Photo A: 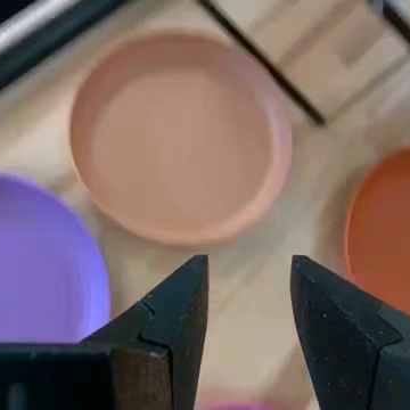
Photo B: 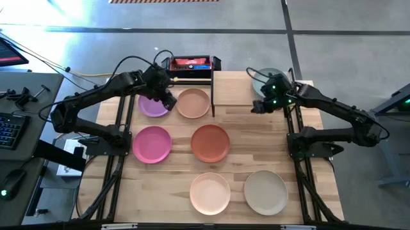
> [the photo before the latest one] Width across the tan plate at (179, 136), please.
0.192 m.
